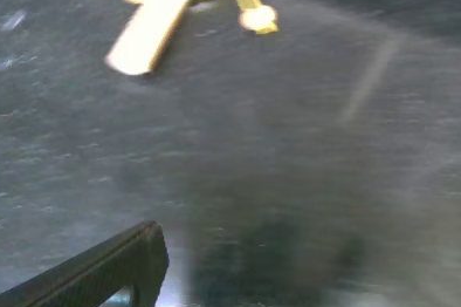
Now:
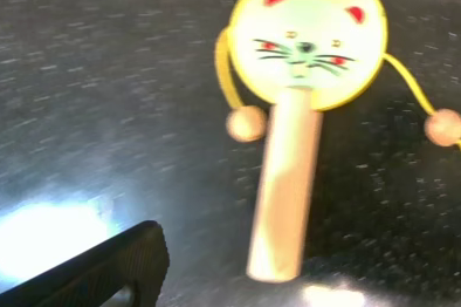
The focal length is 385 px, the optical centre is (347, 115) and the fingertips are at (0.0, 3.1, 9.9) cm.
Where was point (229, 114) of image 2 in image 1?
out of view
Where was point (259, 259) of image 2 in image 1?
[119, 51]
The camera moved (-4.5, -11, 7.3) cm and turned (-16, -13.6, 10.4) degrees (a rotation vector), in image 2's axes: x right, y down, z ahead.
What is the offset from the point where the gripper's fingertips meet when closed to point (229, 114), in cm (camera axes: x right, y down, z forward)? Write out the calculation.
Same point in image 1: out of view, so can't triangulate
Depth by eye ≈ 13.4 cm
Right of the camera = (x − centre x) × depth ÷ focal length = (229 − 347) × 13.4 ÷ 385 = -4.1 cm
Down from the camera = (y − centre y) × depth ÷ focal length = (114 − 115) × 13.4 ÷ 385 = 0.0 cm
Offset = (right, down, depth) − fingertips = (-4.1, 0.0, 13.4) − (0.0, 3.1, 9.9) = (-4.1, -3.1, 3.5) cm
Between the fingers? no
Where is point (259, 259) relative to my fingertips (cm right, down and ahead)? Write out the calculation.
Same point in image 1: (119, 51)
Lens distortion: small
Without the rotation = (119, 51) rotated by (16, 13.6, -10.4) degrees = (201, -20)
Parallax in y = -20 − 259 = -279 px
Pixels from centre = -20 − 115 = -135 px
Depth = (focal length × move down − pixels from centre × move ahead) ÷ parallax = (385 × (-11) − (-135) × 7.3) ÷ (-279) = (-4235 − (-985.5)) ÷ (-279) = -3249.5 ÷ (-279) = 11.6 cm
Right of the camera = (x − centre x) × depth ÷ focal length = (259 − 347) × 11.6 ÷ 385 = -2.7 cm
Down from the camera = (y − centre y) × depth ÷ focal length = (259 − 115) × 11.6 ÷ 385 = 4.3 cm
Offset = (right, down, depth) − fingertips = (-2.7, 4.3, 11.6) − (0.0, 3.1, 9.9) = (-2.7, 1.2, 1.7) cm
Between the fingers? no
